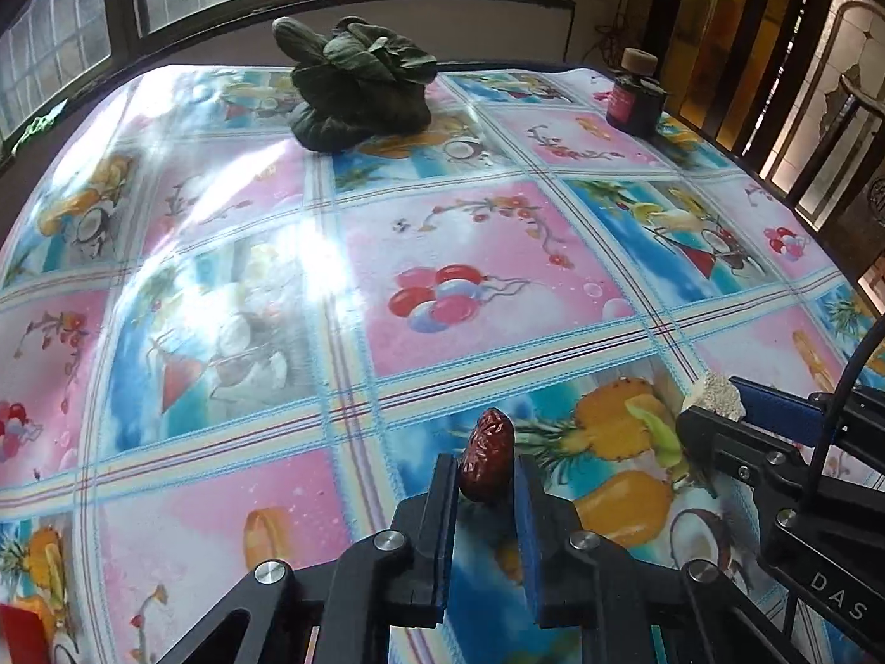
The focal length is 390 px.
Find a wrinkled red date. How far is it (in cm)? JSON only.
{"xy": [486, 463], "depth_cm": 11.8}
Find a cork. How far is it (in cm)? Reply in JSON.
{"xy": [639, 63], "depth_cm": 26.7}
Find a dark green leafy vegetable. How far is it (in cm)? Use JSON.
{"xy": [360, 89], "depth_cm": 23.6}
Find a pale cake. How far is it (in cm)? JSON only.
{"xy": [716, 396], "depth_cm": 14.3}
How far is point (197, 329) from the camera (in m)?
0.16
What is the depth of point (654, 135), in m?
0.33
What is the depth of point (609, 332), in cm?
17.6
